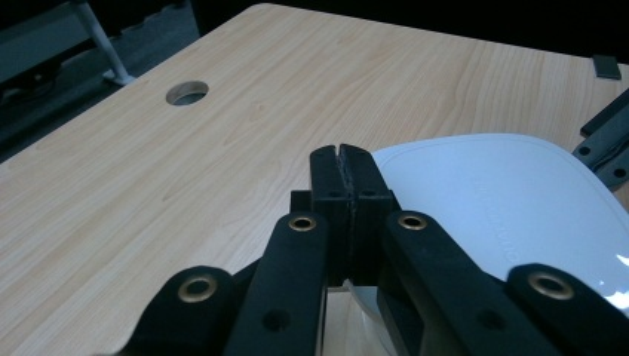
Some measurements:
Tell me the distance from the viewpoint to the spot at pixel (8, 238). Give it in inches. Return JSON.
Answer:
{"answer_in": 10.0}
Between the spot at pixel (64, 43) and the spot at pixel (381, 132), which is at greater depth? Return JSON.
Answer:
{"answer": "spot at pixel (64, 43)"}
Of the spot at pixel (183, 45) and the spot at pixel (414, 101), which sits deeper in the scene? Return JSON.
Answer:
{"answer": "spot at pixel (183, 45)"}
Need depth of the spot at pixel (481, 183) from the camera. Give it in inches. Return JSON.
Answer:
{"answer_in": 3.9}
depth from camera for the spot at pixel (607, 162)
Give it in inches. Return JSON.
Answer:
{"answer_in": 4.5}
